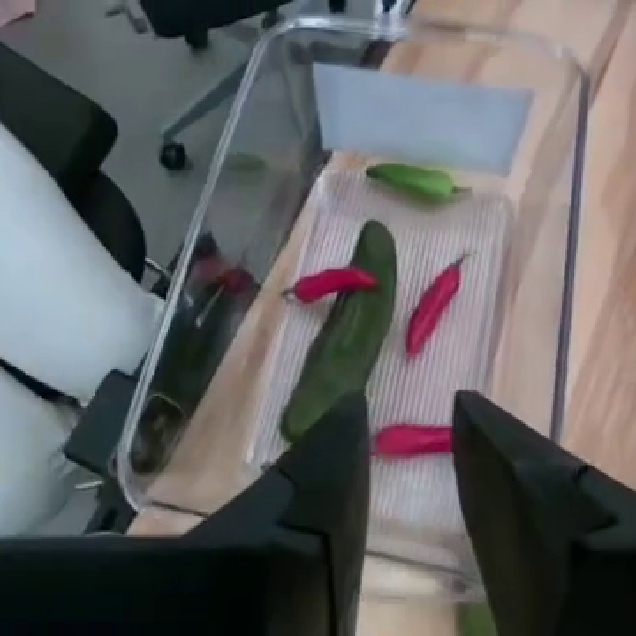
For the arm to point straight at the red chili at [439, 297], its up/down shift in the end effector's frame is 0.043 meters down.
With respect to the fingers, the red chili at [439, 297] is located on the right.
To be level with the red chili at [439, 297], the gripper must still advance 0.211 meters.
